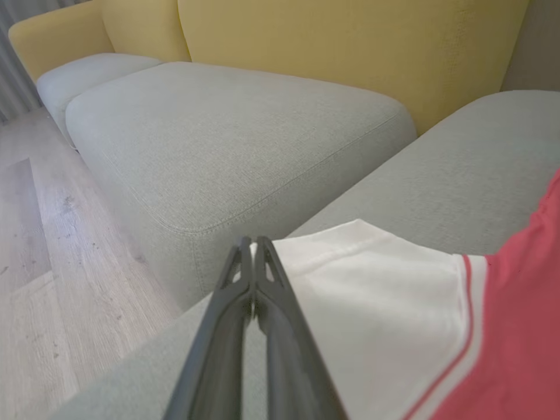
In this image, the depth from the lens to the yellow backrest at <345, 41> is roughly 26.6 in.
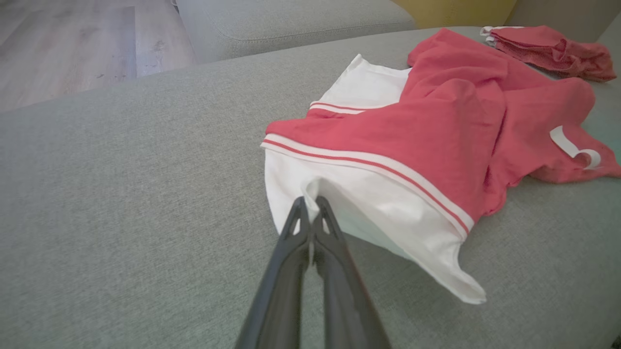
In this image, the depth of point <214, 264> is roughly 5.7 in.
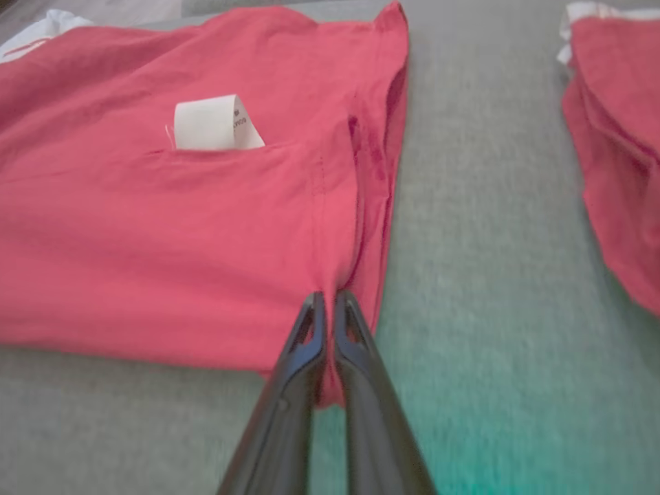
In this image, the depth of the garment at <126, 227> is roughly 5.3 in.
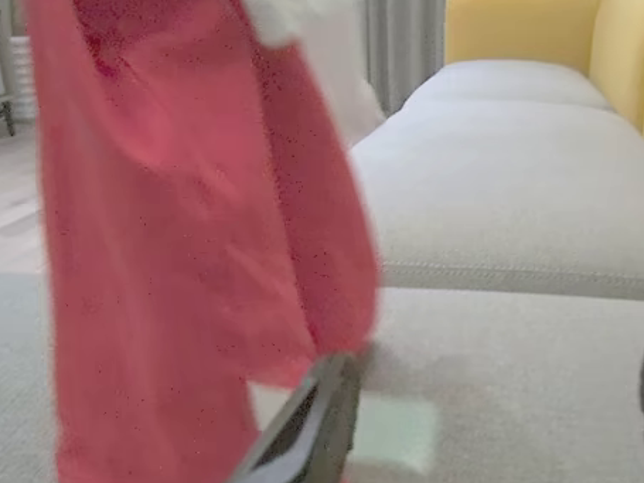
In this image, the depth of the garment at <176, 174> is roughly 8.7 in.
